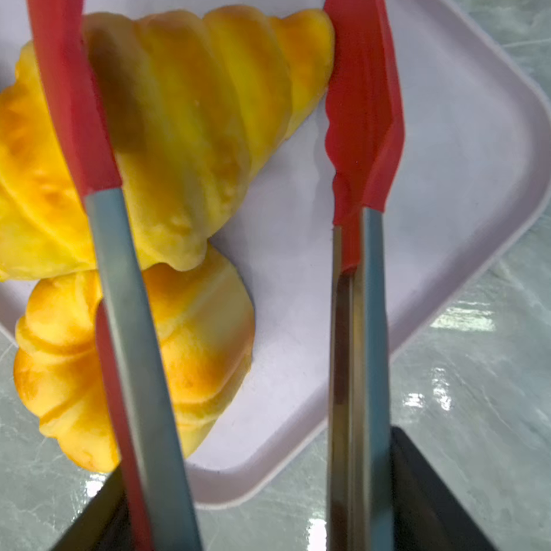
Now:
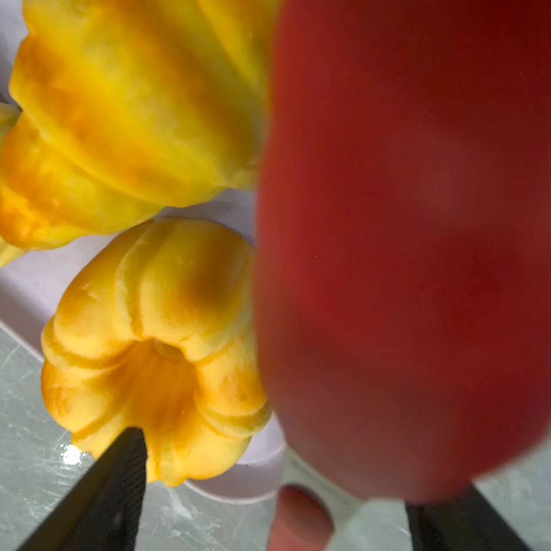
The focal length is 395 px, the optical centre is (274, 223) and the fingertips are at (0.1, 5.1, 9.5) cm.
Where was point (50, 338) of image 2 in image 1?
[22, 325]
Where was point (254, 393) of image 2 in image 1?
[201, 381]
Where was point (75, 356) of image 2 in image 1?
[41, 341]
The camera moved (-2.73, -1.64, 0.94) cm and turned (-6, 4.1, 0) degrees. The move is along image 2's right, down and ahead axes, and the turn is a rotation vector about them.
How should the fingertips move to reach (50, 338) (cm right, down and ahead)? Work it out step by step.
Match in image 1: (22, 325)
Lens distortion: small
Without the rotation = (22, 325) rotated by (6, -4.1, 0) degrees = (-14, 286)
Disparity in x = -14 − 50 = -64 px
Pixels from centre = -14 − 274 = -288 px
Depth = (focal length × move right − pixels from centre × move ahead) / disparity = (395 × (-2.73) − (-288) × 0.94) / (-64) = (-1078.35 − (-270.72)) / (-64) = -807.63 / (-64) = 12.6 cm
Right of the camera ≈ -7.1 cm
Down from the camera ≈ 3.4 cm
From the fingertips = (right, down, depth) − fingertips = (-7.1, 3.4, 12.6) − (0.1, 5.1, 9.5) = (-7.2, -1.7, 3.1) cm
Would the fingertips close on that exact spot? no
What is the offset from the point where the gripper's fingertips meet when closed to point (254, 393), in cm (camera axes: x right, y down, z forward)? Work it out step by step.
Match in image 1: (201, 381)
Lens distortion: small
Without the rotation = (201, 381) rotated by (6, -4.1, 0) degrees = (174, 337)
Disparity in x = 174 − 254 = -80 px
Pixels from centre = 174 − 274 = -100 px
Depth = (focal length × move right − pixels from centre × move ahead) / disparity = (395 × (-2.73) − (-100) × 0.94) / (-80) = (-1078.35 − (-94)) / (-80) = -984.35 / (-80) = 12.3 cm
Right of the camera ≈ -0.6 cm
Down from the camera ≈ 4.9 cm
From the fingertips = (right, down, depth) − fingertips = (-0.6, 4.9, 12.3) − (0.1, 5.1, 9.5) = (-0.7, -0.2, 2.8) cm
Would the fingertips close on that exact spot? no
